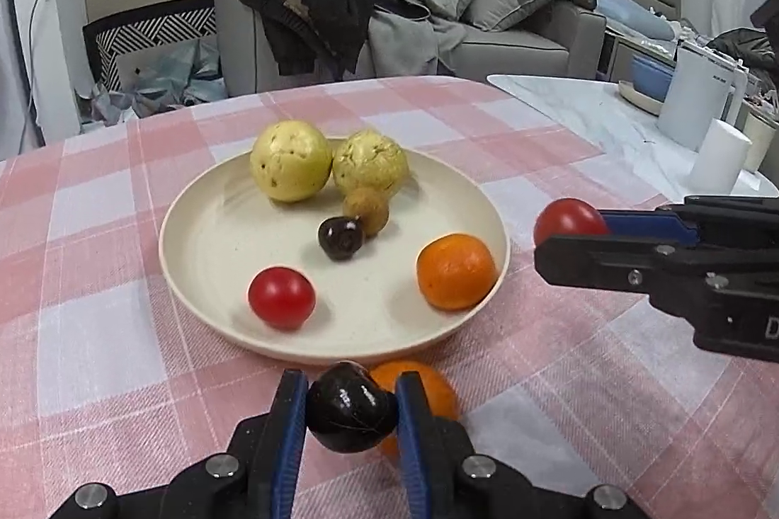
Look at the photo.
If each half of the frame held a separate inventory, which half's inventory, left or right, would contain the cream plate @ (222, 230)? Return JSON.
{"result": "left"}
For a narrow frame that holds only half the photo, right or left, which half should go in so the part of the cream plate @ (222, 230) is included? Return JSON.
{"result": "left"}
